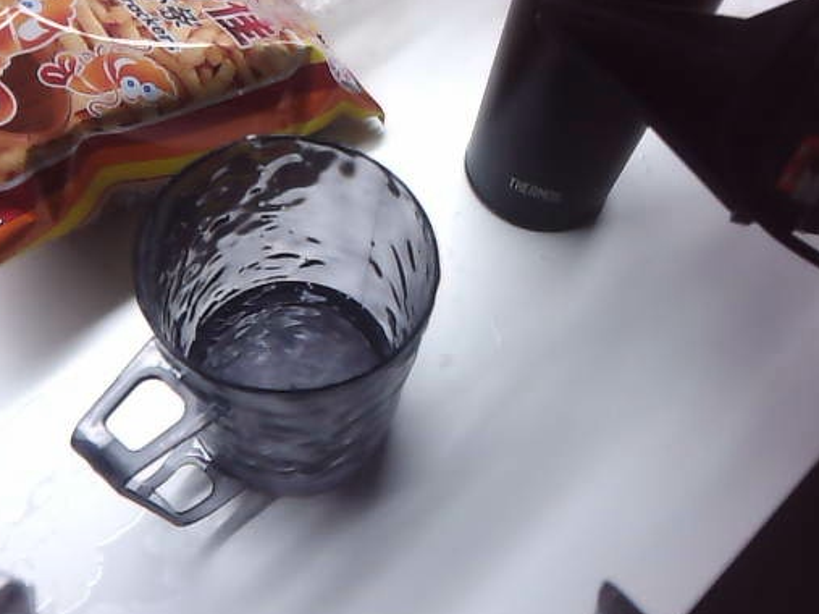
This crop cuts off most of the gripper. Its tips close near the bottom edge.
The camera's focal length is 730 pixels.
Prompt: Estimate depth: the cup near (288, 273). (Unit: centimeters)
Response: 25.0 cm.

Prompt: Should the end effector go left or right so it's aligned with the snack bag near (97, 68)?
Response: Left.

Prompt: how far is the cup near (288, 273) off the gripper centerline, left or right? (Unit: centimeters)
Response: 2.2 cm to the left.

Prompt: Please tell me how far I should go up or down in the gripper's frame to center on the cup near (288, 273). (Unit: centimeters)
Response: 2.9 cm down.

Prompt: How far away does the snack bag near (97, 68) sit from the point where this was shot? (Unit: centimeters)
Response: 24.6 cm.

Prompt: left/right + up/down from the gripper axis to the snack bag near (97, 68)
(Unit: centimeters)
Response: 8.5 cm to the left / 3.3 cm up.

